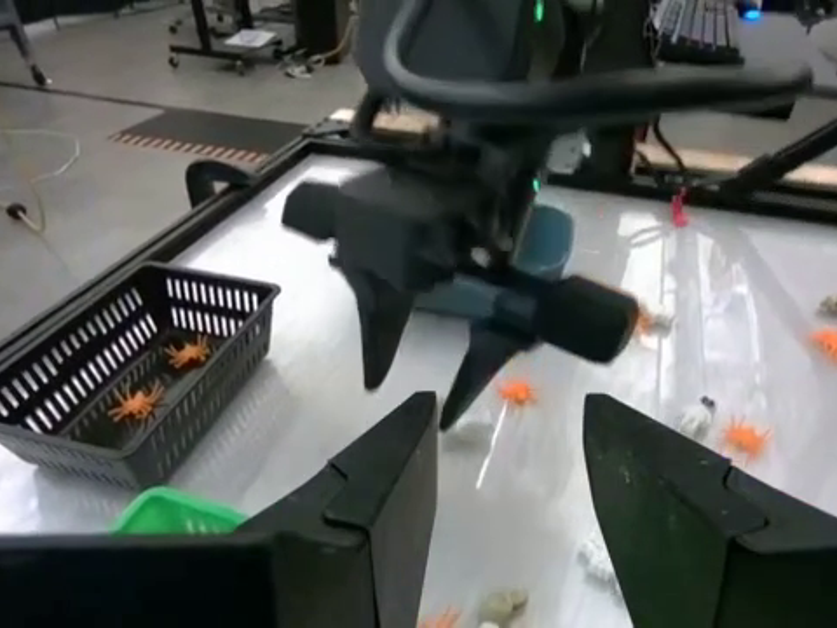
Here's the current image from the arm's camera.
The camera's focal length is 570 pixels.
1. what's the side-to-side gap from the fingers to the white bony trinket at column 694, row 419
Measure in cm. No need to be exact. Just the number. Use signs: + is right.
14
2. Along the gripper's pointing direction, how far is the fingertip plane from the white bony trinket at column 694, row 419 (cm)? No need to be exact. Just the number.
22
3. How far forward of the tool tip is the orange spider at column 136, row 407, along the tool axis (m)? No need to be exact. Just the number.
0.22
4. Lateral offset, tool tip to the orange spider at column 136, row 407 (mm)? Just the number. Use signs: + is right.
-218
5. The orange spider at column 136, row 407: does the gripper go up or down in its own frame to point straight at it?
down
